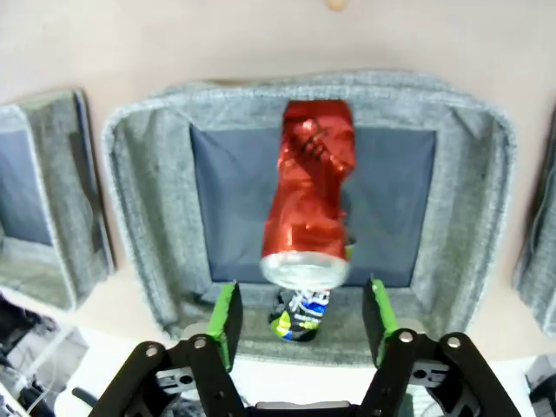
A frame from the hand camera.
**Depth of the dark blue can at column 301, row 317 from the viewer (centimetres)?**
27.0

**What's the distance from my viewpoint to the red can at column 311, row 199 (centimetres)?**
17.5

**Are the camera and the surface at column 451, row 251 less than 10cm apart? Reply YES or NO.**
NO

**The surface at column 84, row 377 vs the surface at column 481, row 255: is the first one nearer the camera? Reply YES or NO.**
NO

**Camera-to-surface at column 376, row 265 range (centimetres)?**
29.2

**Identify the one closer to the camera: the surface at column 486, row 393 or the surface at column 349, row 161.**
surface at column 486, row 393

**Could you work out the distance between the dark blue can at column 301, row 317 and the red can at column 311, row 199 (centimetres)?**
13.6

